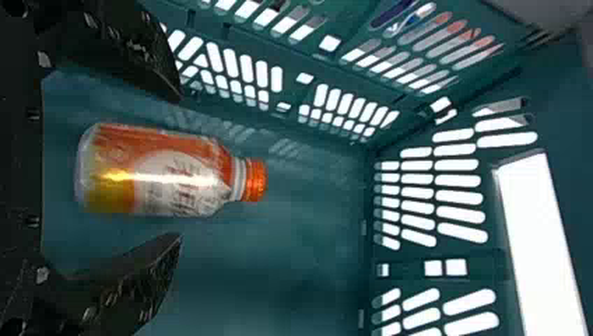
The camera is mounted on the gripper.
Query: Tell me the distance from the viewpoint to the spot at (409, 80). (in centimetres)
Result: Roughly 25.1 centimetres.
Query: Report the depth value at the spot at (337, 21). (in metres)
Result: Roughly 0.207 metres.
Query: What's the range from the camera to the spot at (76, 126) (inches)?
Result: Roughly 10.4 inches.
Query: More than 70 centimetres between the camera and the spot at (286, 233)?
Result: No.
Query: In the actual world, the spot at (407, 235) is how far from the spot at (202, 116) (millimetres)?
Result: Roughly 233 millimetres.
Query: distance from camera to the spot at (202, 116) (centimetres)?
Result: Roughly 31.1 centimetres.
